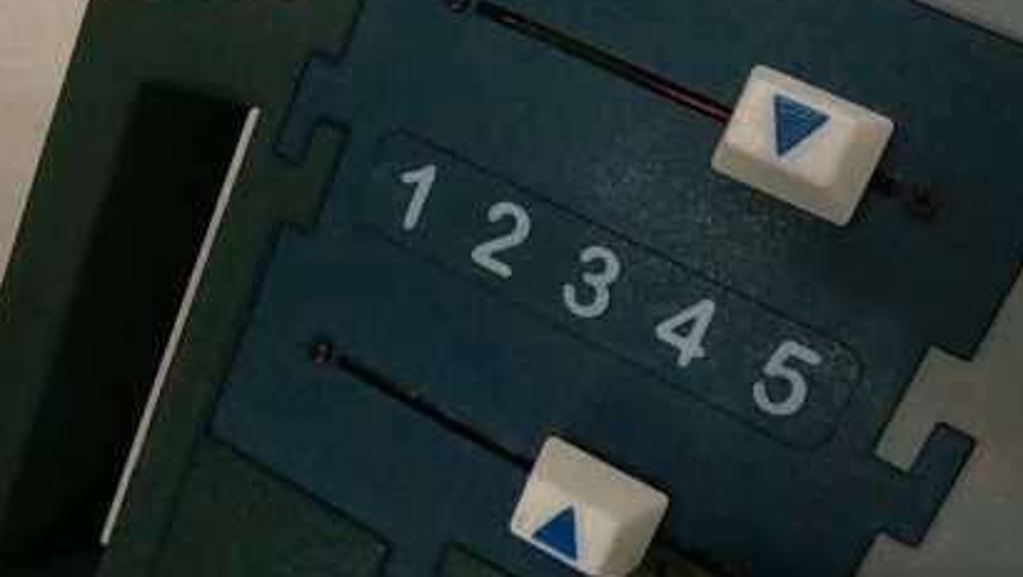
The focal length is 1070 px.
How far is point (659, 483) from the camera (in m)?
0.150
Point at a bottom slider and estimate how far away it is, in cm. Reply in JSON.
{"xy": [587, 513], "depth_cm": 14.1}
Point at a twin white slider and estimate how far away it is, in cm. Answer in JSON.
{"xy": [799, 146], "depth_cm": 12.5}
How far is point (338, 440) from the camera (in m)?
0.165
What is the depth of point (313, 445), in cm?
16.6
